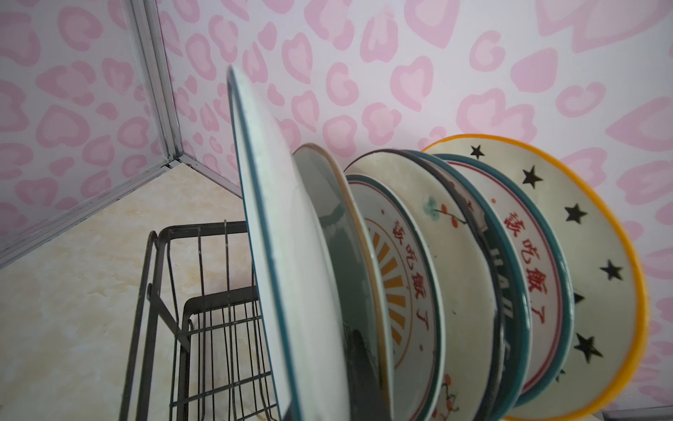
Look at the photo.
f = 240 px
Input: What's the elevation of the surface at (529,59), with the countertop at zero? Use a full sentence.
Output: Measured up from the countertop, the surface at (529,59) is at 0.435 m.
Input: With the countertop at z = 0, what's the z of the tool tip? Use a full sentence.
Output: To bring its tips level with the countertop, the hand must descend 0.357 m.
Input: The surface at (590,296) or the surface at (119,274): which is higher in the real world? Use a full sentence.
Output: Of the surface at (590,296) and the surface at (119,274), the surface at (590,296) is higher.
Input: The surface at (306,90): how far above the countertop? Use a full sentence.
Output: The surface at (306,90) is 0.281 m above the countertop.
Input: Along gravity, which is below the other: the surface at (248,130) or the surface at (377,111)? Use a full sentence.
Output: Of the surface at (248,130) and the surface at (377,111), the surface at (377,111) is lower.
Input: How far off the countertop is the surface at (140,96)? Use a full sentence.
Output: Relative to the countertop, the height of the surface at (140,96) is 0.127 m.
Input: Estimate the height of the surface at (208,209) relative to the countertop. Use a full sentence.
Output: Relative to the countertop, the height of the surface at (208,209) is 0.000 m.
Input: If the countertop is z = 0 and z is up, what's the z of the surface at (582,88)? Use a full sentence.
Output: The surface at (582,88) is 0.434 m above the countertop.
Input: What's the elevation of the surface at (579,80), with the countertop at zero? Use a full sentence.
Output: Relative to the countertop, the height of the surface at (579,80) is 0.438 m.
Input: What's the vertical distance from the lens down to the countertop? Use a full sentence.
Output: The lens's height over the countertop is 0.457 m.
